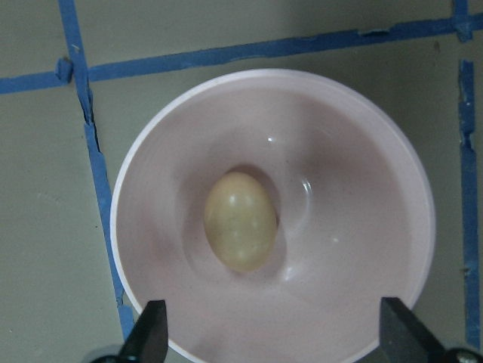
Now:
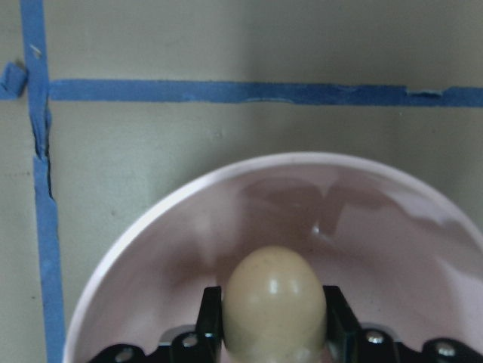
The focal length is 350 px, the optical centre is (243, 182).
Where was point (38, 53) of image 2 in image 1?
[78, 49]
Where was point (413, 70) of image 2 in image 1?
[362, 15]
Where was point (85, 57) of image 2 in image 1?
[110, 46]
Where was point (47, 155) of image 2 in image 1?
[93, 121]
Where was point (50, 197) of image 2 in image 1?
[99, 151]
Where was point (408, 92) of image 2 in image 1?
[360, 34]
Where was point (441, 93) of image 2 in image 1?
[388, 30]
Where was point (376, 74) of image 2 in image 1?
[331, 23]
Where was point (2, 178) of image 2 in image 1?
[65, 142]
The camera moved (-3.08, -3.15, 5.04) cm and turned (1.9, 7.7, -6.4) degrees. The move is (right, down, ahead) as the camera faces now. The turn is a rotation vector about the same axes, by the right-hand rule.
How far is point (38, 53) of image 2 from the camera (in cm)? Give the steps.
Same point in image 1: (78, 49)
Lens distortion: small
Corrected for the turn = (78, 49) rotated by (-1.9, -7.7, 6.4) degrees = (36, 32)
Parallax in y = 32 − 53 = -21 px
Pixels from centre = 32 − 182 = -150 px
Depth = (focal length × move down − pixels from centre × move ahead) / parallax = (350 × (-3.15) − (-150) × 5.04) / (-21) = (-1102.5 − (-756)) / (-21) = -346.5 / (-21) = 16.5 cm
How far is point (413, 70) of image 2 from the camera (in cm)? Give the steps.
Same point in image 1: (362, 15)
Lens distortion: small
Corrected for the turn = (362, 15) rotated by (-1.9, -7.7, 6.4) degrees = (326, 46)
Parallax in x = 326 − 413 = -87 px
Pixels from centre = 326 − 243 = 83 px
Depth = (focal length × move right − pixels from centre × move ahead) / parallax = (350 × (-3.08) − 83 × 5.04) / (-87) = (-1078 − 418.32) / (-87) = -1496.32 / (-87) = 17.2 cm
